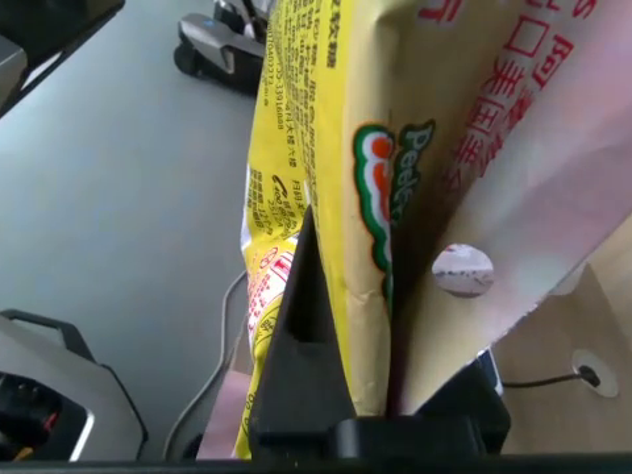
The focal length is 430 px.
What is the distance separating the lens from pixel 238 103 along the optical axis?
1.94m

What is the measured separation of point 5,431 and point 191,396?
0.39m

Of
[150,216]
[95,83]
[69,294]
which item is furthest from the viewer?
[95,83]

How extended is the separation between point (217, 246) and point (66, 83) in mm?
880

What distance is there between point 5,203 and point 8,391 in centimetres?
64.6

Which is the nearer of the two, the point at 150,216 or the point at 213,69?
the point at 150,216

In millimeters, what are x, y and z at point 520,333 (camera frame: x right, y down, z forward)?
(238, 113, 502)

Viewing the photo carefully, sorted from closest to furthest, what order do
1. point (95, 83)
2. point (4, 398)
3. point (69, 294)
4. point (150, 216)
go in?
1. point (4, 398)
2. point (69, 294)
3. point (150, 216)
4. point (95, 83)

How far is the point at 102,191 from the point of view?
1308 millimetres

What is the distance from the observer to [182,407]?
38.98 inches

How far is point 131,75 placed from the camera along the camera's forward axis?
68.59 inches

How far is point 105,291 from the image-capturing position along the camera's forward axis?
1.11m

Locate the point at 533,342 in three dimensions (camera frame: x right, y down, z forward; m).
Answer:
(0.251, 0.122, 0.498)

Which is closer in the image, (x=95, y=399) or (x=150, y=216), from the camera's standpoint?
(x=95, y=399)

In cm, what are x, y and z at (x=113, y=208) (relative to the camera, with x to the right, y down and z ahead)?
(-61.1, -8.5, 128.7)

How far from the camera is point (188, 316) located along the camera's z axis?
45.32 inches

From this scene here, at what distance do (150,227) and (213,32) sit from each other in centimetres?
98.9

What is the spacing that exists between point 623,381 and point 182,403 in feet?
2.82

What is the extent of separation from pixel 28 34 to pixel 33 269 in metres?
0.87

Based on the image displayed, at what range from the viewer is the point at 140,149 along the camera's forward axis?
4.892ft

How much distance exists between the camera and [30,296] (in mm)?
1022

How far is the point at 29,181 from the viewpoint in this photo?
4.029 feet

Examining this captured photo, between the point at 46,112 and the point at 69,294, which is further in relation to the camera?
the point at 46,112
